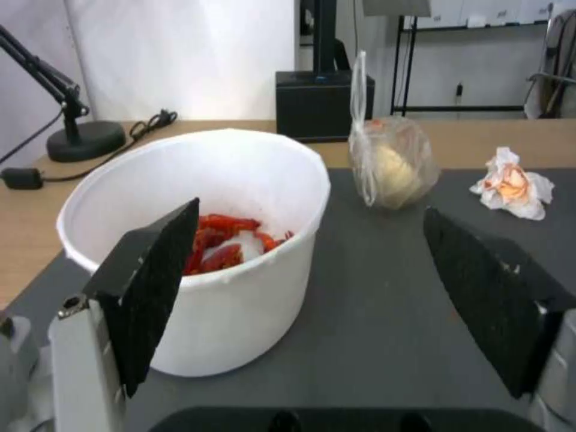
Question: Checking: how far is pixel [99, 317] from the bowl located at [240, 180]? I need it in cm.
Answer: 30.0cm or so.

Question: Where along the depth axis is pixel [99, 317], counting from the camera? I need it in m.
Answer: I'd say 0.072m.

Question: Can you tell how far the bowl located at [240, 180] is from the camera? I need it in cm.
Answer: Around 36.7cm.

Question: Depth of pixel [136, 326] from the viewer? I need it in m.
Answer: I'd estimate 0.082m.

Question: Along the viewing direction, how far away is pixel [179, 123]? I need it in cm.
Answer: It's roughly 77.1cm from the lens.

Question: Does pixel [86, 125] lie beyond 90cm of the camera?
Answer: nope

